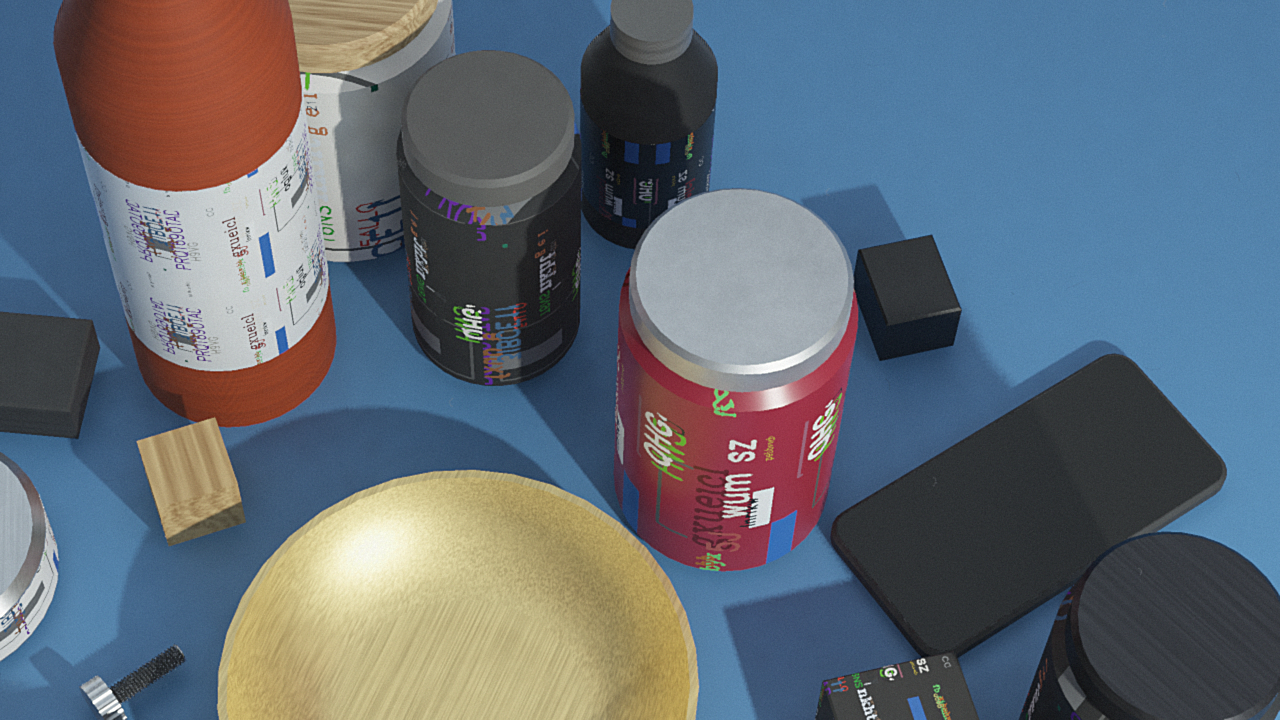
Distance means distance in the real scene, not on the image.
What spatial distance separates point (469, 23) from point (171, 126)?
0.281 m

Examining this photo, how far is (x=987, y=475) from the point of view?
0.943 meters

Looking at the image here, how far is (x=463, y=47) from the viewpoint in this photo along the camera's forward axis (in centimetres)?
105.4

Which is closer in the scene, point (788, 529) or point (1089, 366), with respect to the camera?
point (788, 529)

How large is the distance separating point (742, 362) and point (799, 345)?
0.020m

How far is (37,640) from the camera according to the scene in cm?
90.7

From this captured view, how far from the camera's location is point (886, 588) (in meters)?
0.917

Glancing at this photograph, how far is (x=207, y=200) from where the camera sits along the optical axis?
2.738 ft

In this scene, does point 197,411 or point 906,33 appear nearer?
point 197,411

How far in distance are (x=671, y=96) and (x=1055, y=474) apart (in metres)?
0.199

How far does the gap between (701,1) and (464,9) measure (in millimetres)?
99

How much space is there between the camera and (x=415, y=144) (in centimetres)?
86.4

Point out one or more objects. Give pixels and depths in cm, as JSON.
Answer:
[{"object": "block", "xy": [906, 297], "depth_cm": 96.2}, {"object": "jar", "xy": [731, 377], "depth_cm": 81.6}]

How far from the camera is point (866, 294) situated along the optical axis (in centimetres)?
97.5

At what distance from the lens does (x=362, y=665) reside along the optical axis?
35.45 inches

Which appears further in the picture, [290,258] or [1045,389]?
[1045,389]

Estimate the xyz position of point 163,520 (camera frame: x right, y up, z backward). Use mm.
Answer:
(-170, -57, -912)

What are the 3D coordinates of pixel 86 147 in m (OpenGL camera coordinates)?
(-0.180, 0.069, -0.833)
